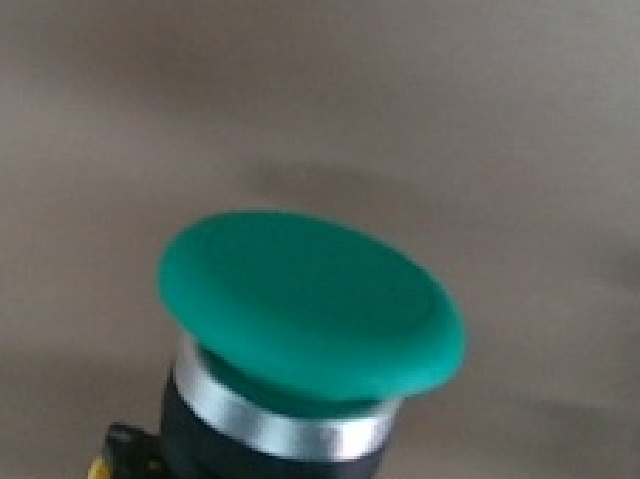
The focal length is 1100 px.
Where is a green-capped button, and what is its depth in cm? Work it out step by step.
Position in the image: (332, 324)
Endpoints: (158, 288), (462, 343)
Apparent span = √((462 - 158)² + (343 - 288)²) = 309 px
True span ≈ 3.8 cm
Distance = focal length × true span / apparent span = 1100 × 3.8 / 309 = 13.5 cm
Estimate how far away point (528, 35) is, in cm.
21.2
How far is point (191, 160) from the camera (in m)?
0.219
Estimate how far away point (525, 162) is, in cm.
21.9
